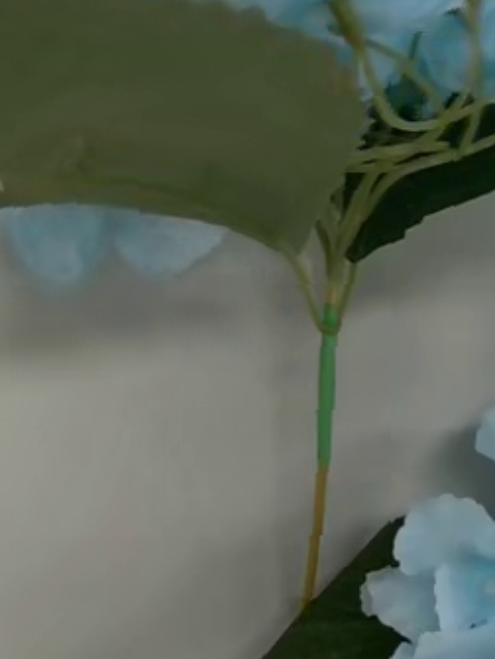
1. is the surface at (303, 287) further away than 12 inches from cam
nope
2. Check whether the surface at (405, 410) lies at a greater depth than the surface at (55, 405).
yep
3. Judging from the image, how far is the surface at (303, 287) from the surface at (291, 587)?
It comes to 3.9 inches.
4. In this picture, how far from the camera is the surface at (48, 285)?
8.4 inches, roughly.
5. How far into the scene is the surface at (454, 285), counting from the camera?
Its depth is about 10.3 inches.
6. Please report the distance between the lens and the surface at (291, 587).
Close to 9.7 inches.
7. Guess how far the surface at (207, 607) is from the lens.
The depth is 9.3 inches.
